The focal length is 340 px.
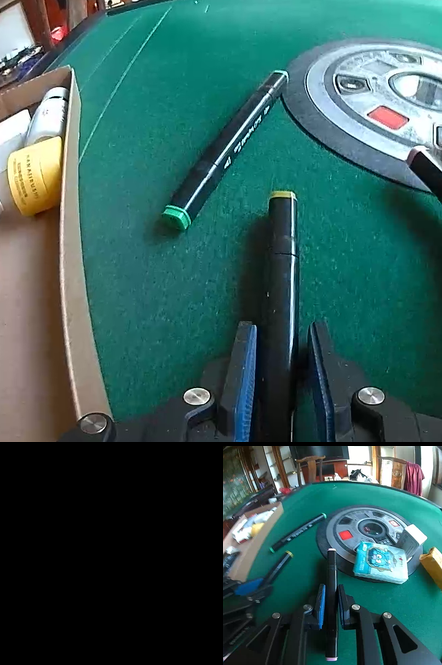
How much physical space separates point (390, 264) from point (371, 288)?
1.7 cm

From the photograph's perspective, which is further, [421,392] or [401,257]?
[401,257]

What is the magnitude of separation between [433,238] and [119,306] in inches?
6.11

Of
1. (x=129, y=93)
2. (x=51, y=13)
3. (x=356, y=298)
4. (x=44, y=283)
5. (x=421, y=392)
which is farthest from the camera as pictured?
(x=51, y=13)

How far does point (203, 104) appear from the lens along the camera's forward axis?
0.245 metres

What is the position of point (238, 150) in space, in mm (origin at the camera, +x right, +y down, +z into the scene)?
(10, -42, 199)

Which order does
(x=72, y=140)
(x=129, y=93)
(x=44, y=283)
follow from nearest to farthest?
(x=44, y=283), (x=72, y=140), (x=129, y=93)

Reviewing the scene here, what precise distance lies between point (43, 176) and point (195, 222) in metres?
0.091

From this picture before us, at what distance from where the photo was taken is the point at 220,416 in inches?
2.77

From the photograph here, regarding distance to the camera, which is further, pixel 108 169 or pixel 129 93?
pixel 129 93

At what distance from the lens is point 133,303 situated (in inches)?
5.91

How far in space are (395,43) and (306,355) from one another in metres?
0.326

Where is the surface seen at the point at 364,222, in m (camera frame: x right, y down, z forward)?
(0.070, 0.000, 0.155)

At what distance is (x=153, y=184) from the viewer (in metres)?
0.197

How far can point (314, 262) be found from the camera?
14.7cm

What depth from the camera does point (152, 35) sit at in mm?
383

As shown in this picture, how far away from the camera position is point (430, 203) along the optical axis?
15.5 centimetres

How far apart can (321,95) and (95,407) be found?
23.6 centimetres

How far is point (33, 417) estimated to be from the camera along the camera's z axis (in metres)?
0.117

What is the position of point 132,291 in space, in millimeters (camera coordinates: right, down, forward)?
(-43, 32, 155)

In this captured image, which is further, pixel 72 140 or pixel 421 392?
pixel 72 140

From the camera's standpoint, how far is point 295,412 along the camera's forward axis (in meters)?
0.107

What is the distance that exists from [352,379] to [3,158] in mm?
271
